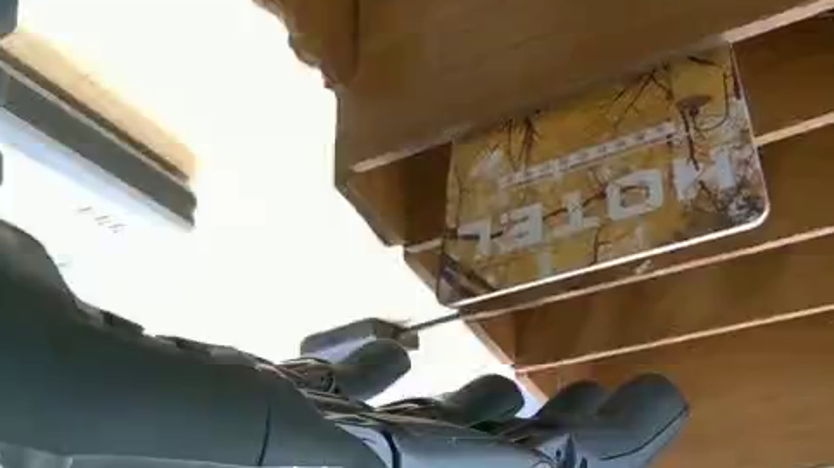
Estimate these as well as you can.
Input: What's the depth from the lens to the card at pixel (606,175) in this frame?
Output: 12.1 cm
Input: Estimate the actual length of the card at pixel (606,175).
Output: 5.3 cm
